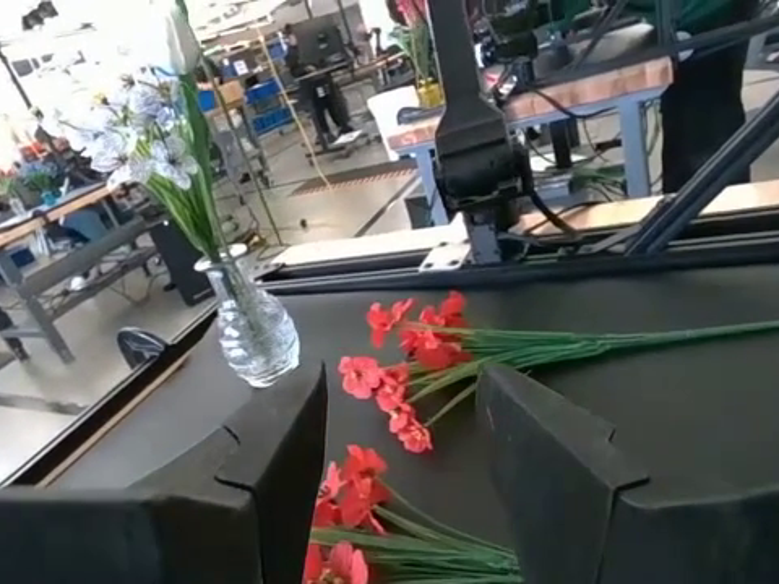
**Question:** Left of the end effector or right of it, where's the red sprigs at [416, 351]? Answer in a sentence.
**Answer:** To reach the red sprigs at [416, 351], the hand has to go right.

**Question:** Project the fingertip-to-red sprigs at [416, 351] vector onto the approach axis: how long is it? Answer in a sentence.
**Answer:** Looking down the gripper's axis, the fingertips are behind the red sprigs at [416, 351] by 282 mm.

